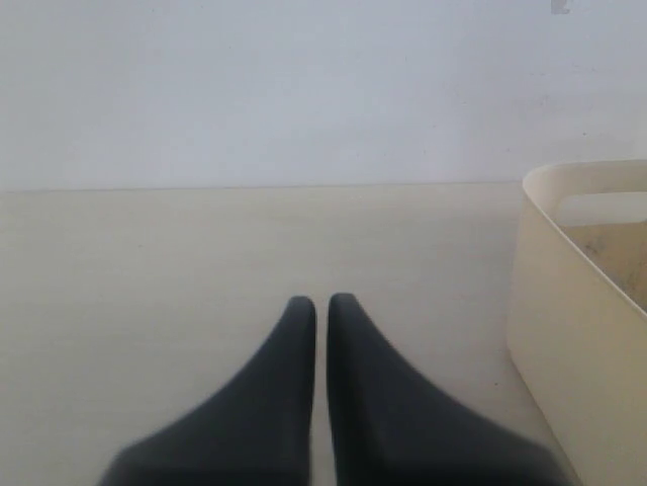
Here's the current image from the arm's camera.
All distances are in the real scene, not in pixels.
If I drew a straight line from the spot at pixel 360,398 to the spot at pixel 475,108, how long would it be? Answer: 0.627 meters
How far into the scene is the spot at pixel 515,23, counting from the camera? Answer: 0.588 meters
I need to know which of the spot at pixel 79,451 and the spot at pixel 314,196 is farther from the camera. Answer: the spot at pixel 314,196
